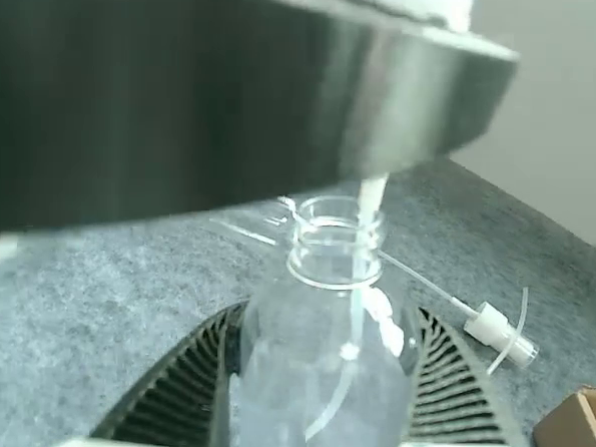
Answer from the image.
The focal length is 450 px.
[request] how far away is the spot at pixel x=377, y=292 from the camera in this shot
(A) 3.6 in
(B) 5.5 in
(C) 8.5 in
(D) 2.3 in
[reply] (A) 3.6 in
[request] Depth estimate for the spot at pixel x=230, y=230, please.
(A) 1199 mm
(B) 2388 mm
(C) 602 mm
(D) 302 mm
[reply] (D) 302 mm
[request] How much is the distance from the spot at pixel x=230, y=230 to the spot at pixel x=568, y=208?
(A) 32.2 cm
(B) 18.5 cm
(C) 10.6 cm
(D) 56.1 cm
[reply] (A) 32.2 cm
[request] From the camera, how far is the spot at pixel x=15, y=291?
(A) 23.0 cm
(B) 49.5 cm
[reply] (A) 23.0 cm
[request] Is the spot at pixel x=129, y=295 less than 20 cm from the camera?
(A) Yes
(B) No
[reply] (B) No
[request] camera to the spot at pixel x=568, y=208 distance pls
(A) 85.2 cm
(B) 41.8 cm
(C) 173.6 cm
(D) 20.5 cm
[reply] (B) 41.8 cm
